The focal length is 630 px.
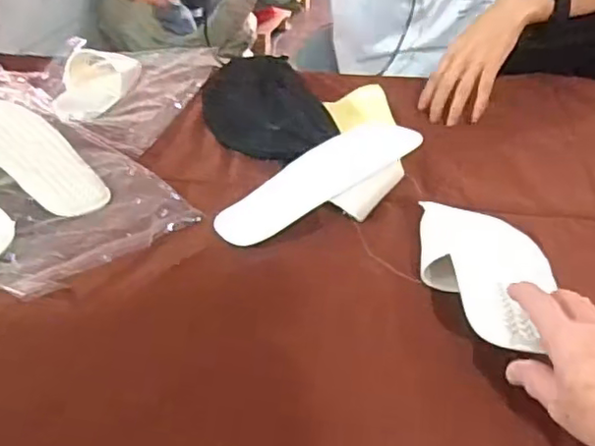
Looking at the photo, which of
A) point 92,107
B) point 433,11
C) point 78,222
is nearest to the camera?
point 78,222

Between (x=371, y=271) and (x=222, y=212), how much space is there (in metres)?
0.17

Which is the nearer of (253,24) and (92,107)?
(92,107)

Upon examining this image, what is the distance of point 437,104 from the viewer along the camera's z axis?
844 mm

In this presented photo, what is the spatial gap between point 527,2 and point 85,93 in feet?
2.08

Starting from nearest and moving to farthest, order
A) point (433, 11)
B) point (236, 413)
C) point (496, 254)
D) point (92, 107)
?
point (236, 413)
point (496, 254)
point (92, 107)
point (433, 11)

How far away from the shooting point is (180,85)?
0.98 metres

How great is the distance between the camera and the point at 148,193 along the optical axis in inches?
27.27

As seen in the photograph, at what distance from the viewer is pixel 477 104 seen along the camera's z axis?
0.83 meters

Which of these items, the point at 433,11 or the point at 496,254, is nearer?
the point at 496,254

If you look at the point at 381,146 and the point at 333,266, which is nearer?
the point at 333,266

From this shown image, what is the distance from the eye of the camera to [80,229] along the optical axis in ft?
2.08

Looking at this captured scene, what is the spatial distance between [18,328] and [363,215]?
0.35 meters

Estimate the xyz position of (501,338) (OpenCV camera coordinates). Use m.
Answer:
(0.145, 0.082, 0.453)

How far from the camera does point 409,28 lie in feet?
3.81

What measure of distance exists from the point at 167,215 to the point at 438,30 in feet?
2.35

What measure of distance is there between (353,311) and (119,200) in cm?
29.8

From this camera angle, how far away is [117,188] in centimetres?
69.6

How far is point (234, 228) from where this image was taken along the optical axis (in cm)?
64.0

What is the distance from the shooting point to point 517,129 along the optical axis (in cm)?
83.2

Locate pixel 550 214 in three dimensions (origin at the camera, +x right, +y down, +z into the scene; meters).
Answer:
(0.271, -0.009, 0.684)

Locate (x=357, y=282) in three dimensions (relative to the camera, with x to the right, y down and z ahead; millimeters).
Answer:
(55, 55, 577)

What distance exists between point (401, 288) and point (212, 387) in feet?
0.64
